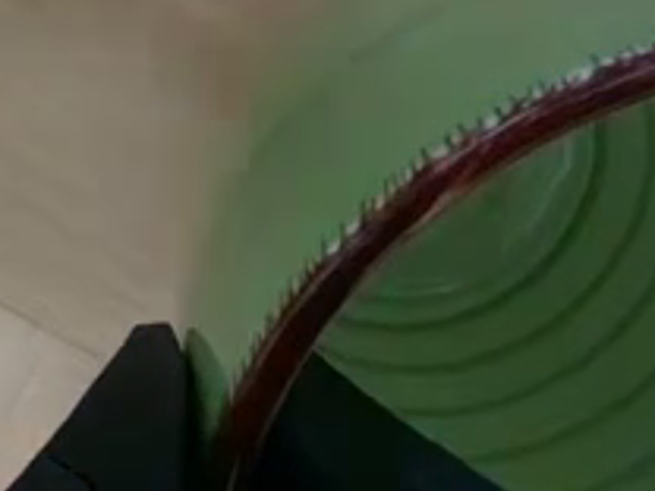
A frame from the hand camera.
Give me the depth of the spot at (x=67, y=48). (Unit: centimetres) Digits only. 17.8
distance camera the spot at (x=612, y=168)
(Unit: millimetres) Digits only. 161
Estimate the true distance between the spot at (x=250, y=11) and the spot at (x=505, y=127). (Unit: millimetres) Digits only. 114
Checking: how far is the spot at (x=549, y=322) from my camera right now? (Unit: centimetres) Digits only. 15.9
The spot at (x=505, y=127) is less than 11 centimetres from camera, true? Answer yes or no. Yes
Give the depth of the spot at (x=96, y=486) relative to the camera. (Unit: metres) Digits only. 0.068
